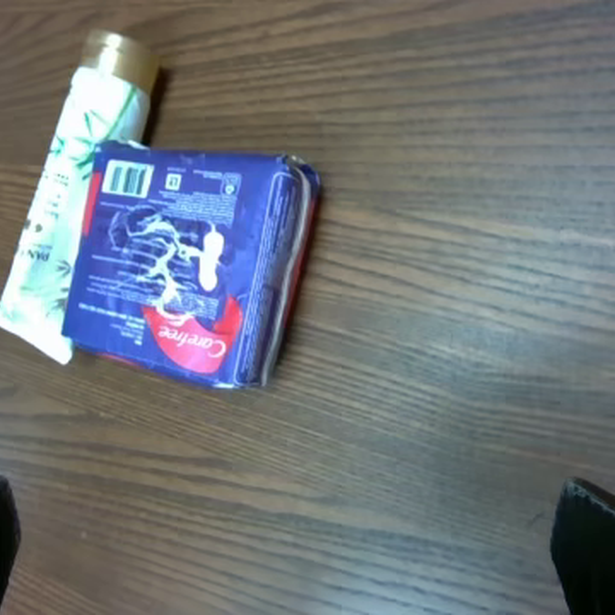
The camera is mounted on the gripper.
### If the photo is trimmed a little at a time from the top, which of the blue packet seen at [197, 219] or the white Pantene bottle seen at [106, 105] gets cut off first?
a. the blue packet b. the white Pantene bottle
b

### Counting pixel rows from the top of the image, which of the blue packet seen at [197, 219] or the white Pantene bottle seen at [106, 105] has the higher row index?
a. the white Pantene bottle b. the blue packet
b

